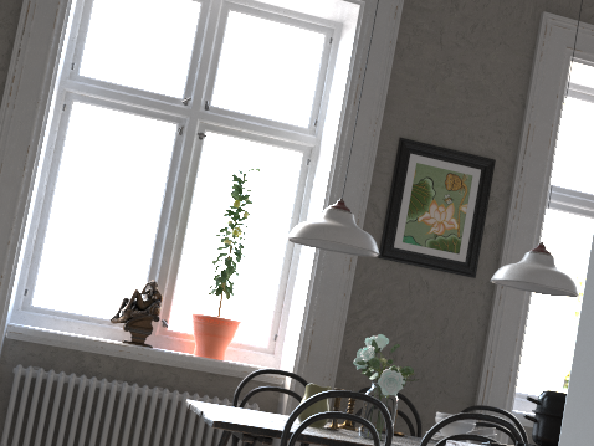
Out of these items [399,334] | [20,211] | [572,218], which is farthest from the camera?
[572,218]

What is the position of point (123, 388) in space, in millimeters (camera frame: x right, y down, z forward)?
(-821, 788, 5281)

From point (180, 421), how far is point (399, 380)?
151 cm

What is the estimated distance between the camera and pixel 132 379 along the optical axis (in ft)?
17.7

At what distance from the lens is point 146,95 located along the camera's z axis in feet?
18.7

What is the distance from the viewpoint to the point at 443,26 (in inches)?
221

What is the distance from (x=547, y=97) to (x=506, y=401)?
1.59m

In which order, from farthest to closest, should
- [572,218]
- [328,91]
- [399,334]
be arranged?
[572,218]
[328,91]
[399,334]

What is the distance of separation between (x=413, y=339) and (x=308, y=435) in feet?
5.23

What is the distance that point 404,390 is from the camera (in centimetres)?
543

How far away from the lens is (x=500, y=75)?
18.6 feet

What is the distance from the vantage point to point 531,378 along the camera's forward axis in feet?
32.0

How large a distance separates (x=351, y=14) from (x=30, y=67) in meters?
1.63

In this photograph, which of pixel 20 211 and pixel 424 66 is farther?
pixel 424 66

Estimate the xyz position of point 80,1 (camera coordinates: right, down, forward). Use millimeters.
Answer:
(-1075, -1100, 5638)

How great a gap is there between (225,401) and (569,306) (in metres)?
5.32

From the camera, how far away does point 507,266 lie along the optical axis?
4.56 m

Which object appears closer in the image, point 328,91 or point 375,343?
point 375,343

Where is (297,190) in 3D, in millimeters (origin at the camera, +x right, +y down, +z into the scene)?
(7, -168, 5807)

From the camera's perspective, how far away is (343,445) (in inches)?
157

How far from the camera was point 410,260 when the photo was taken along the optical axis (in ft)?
17.9

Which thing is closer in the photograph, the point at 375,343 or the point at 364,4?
the point at 375,343

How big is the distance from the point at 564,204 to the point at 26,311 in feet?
9.62
